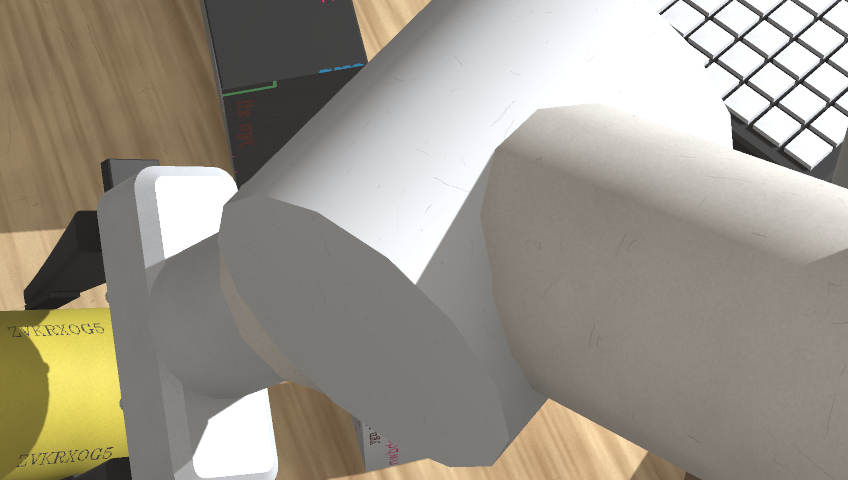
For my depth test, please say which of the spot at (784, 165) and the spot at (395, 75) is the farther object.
the spot at (784, 165)
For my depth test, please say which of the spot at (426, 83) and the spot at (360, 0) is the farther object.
the spot at (360, 0)
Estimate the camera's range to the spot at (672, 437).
36.8 cm
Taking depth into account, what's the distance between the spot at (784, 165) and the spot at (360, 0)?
23.3 cm
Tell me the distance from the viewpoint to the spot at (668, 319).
36.0 cm
